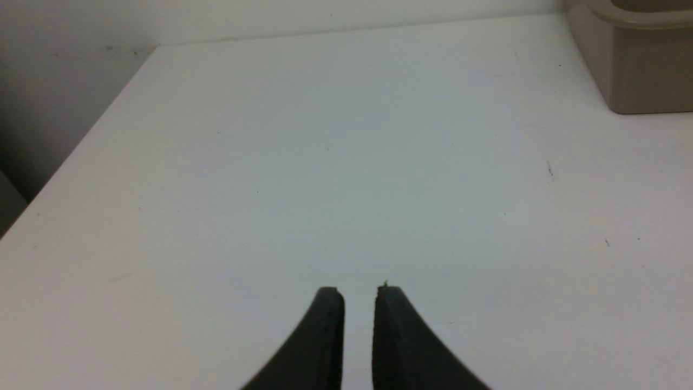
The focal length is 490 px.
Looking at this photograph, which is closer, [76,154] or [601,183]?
[601,183]

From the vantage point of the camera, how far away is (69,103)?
642 mm

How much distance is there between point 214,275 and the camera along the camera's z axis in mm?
303

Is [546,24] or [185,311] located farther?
[546,24]

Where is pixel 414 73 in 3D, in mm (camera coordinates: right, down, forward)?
(63, -123, 474)

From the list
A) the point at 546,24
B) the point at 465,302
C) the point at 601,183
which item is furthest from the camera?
the point at 546,24

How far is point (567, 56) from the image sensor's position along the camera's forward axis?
47.1cm

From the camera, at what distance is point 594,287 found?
0.270 meters

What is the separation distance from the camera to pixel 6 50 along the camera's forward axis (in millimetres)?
592

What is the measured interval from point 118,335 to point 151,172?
0.154 metres

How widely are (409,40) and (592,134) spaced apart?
233mm

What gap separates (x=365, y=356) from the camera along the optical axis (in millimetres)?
251

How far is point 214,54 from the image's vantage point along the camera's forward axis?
21.60 inches

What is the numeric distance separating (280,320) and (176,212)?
129mm

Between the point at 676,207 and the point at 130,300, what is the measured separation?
13.43 inches

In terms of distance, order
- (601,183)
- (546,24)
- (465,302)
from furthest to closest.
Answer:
(546,24), (601,183), (465,302)

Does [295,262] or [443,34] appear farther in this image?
[443,34]

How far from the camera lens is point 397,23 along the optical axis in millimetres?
555

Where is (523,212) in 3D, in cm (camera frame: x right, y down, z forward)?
(11.3, 0.7, 31.9)

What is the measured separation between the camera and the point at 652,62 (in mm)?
339

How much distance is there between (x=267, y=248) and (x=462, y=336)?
13.4cm

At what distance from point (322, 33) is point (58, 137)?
403mm

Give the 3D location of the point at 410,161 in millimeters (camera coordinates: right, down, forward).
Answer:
(46, -31, 372)
